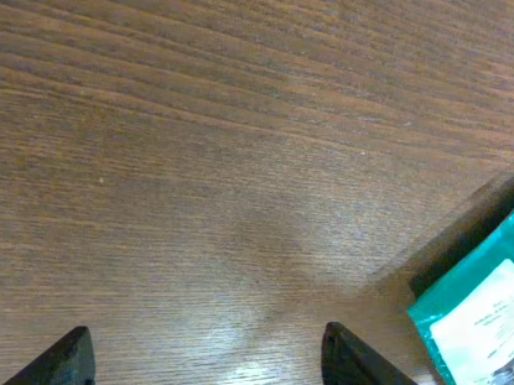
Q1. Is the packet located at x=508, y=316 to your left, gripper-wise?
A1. No

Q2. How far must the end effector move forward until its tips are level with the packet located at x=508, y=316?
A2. Roughly 0.095 m

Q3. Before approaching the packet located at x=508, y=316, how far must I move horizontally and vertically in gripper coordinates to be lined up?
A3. 0.160 m to the right / 0.075 m down

